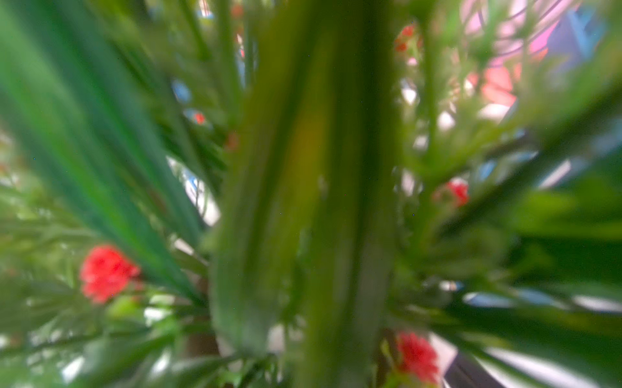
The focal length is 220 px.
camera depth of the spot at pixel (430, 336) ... 8 centimetres
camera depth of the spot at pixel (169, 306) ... 9 centimetres
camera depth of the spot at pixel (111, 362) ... 7 centimetres
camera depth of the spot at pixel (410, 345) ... 8 centimetres
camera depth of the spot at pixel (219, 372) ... 8 centimetres
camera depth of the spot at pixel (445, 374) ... 8 centimetres
